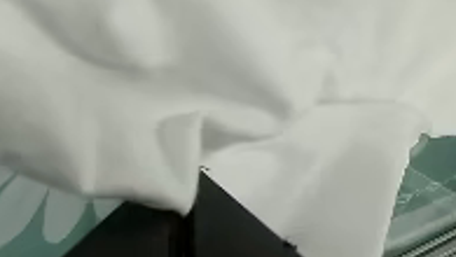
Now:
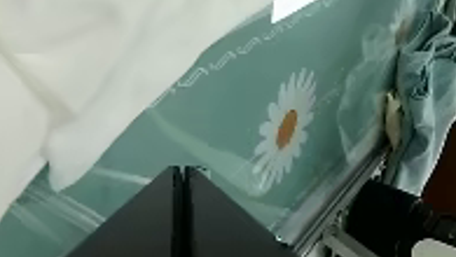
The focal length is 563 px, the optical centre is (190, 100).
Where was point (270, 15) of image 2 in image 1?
out of view
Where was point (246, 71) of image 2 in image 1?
out of view
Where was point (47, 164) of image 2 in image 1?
out of view
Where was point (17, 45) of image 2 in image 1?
out of view
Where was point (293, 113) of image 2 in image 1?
out of view
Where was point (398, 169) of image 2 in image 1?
out of view
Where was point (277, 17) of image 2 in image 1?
out of view
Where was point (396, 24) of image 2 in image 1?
out of view
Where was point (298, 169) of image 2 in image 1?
out of view
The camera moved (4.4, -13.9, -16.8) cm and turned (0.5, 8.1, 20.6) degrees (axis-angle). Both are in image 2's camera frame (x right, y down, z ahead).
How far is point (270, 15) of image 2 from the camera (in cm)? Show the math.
In image 1: out of view, so can't triangulate
Depth ≈ 42.9 cm
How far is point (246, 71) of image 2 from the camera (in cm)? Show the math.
In image 1: out of view, so can't triangulate
Depth ≈ 42.7 cm
